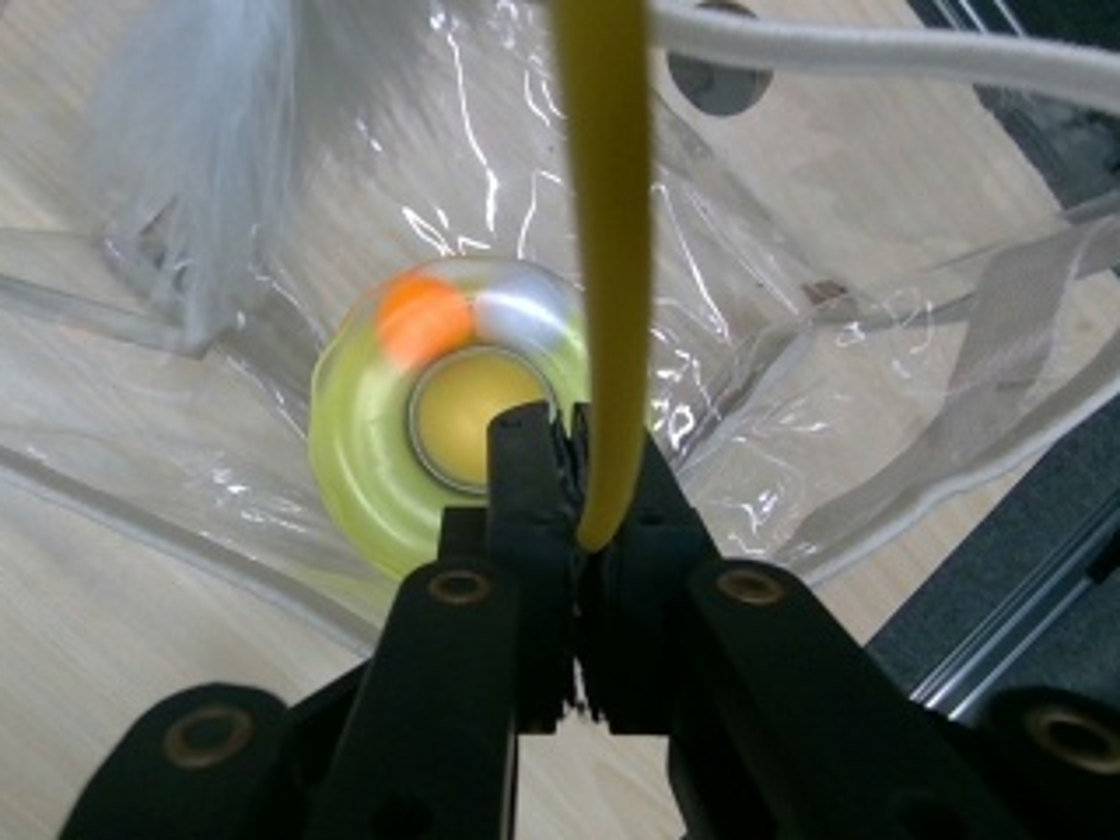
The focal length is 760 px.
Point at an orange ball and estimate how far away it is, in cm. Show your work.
Location: (425, 316)
Endpoints: (378, 338), (462, 296)
Size in the image = √((462 - 378)² + (338 - 296)²) = 94 px
Physical size ≈ 2.1 cm
Depth = focal length · physical size / size in the image = 760 · 2.1 / 94 = 17.0 cm
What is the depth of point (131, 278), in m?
0.31
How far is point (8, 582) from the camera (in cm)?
30.9
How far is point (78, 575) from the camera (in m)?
0.31
